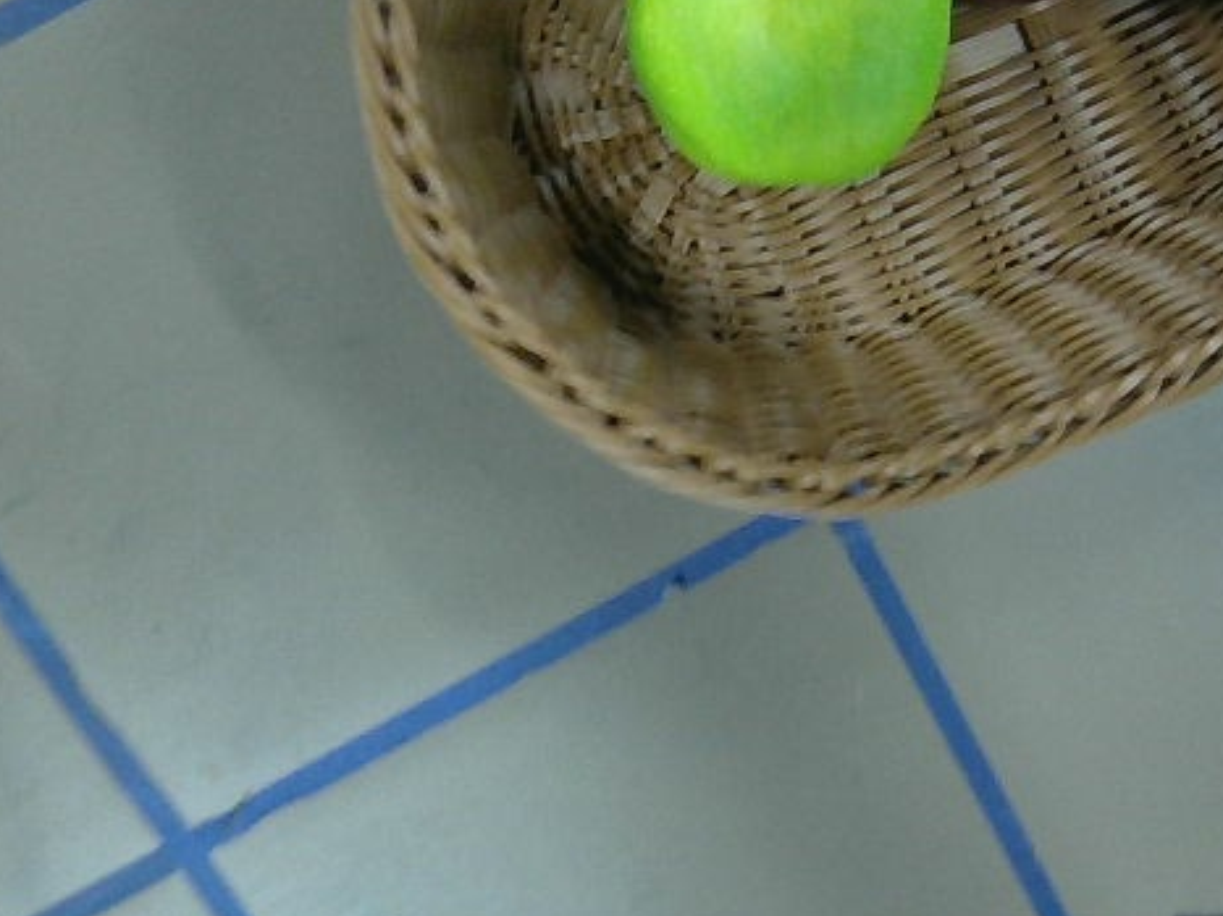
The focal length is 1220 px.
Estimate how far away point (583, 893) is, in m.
0.41
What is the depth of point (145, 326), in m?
0.36
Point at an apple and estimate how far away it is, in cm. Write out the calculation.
Position in the image: (786, 1)
Opposite edges: (628, 34), (948, 34)
Apparent size = 948 - 628 = 320 px
Real size ≈ 7.0 cm
Depth = focal length × real size / apparent size = 1220 × 7.0 / 320 = 26.7 cm
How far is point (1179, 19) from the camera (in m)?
0.37
